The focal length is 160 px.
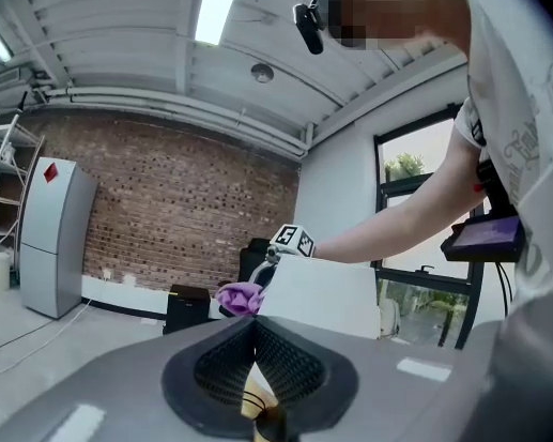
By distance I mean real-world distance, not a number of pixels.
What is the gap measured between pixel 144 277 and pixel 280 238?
190.7 centimetres

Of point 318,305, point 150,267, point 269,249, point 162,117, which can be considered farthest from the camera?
point 162,117

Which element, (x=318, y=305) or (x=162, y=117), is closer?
(x=318, y=305)

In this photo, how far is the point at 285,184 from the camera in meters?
2.426

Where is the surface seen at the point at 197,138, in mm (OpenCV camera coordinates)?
(-999, -1108, 1857)

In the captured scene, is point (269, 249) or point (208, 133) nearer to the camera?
point (269, 249)

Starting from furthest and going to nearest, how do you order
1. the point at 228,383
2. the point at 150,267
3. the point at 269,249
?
1. the point at 150,267
2. the point at 269,249
3. the point at 228,383

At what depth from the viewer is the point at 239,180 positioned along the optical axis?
2.082 meters

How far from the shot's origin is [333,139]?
6.755 ft

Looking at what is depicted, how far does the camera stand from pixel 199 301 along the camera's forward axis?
4.371ft

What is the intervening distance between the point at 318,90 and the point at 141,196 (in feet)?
7.747

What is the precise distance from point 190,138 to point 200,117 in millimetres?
319

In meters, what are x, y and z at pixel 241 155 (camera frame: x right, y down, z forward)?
(-0.467, -0.911, 2.132)

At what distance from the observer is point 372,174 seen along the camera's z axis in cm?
163.3

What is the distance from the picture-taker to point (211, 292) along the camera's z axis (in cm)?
177.3

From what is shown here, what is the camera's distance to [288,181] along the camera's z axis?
2460 millimetres

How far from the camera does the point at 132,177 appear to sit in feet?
4.698

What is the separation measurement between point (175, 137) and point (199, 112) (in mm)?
447

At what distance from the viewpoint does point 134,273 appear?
1352 mm

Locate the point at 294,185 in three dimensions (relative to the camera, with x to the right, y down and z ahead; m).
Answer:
(0.286, -0.548, 2.512)

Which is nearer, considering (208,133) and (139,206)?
(139,206)

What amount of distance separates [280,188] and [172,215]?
4.971 ft

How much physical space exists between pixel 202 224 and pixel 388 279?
2.060 meters
